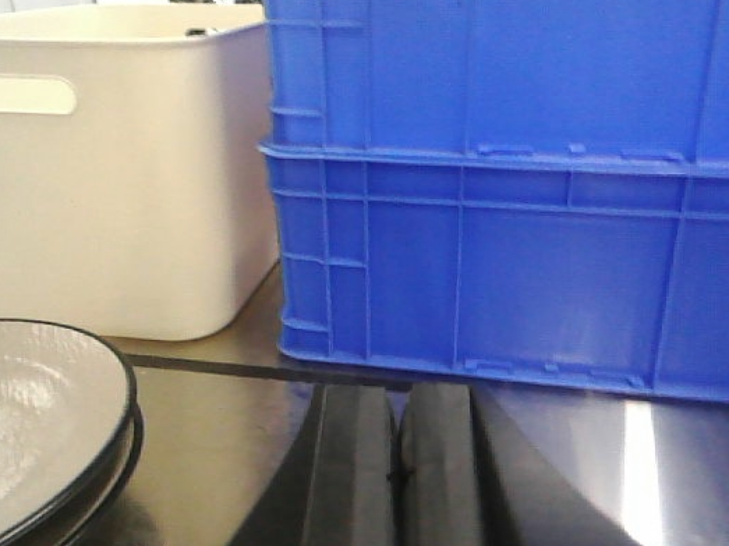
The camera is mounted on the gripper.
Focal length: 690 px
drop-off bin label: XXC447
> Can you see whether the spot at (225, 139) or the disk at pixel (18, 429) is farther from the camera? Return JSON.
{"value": "spot at (225, 139)"}
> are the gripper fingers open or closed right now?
closed or nearly closed
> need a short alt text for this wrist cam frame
A robot gripper over a shiny tabletop with dark-rimmed dishes, a cream bin and stacked blue crates.
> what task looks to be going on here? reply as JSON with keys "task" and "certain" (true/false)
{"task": "unclear, gripper is empty over a table with dishes and bins, maybe about to handle one of them", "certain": false}
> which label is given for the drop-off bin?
The drop-off bin label is XXC447.
